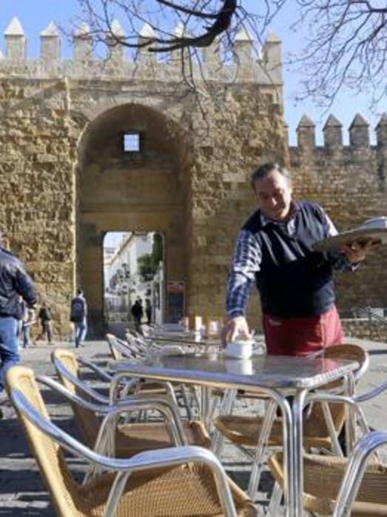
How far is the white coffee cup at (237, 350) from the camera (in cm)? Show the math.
Edges: (224, 349), (253, 349)
True size ≈ 11.1 cm
Size in the image = 253 - 224 = 29 px
Focal length ≈ 580 px
Depth = focal length × true size / size in the image = 580 × 11.1 / 29 = 222.0 cm
